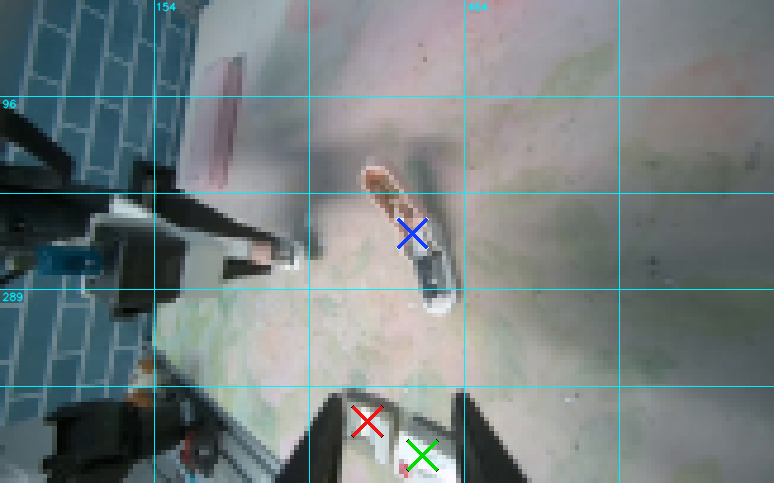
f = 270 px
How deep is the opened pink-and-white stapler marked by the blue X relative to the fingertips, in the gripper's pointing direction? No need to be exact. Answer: 13 centimetres.
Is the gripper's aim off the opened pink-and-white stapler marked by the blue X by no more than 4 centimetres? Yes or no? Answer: Yes.
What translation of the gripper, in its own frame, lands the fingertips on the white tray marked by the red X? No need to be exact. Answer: 2 centimetres to the left, 14 centimetres down, 8 centimetres forward.
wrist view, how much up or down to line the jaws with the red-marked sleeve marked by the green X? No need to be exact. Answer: 11 centimetres down.
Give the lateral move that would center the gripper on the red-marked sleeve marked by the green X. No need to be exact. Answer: 2 centimetres to the right.
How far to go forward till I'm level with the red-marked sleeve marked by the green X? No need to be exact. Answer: 5 centimetres.
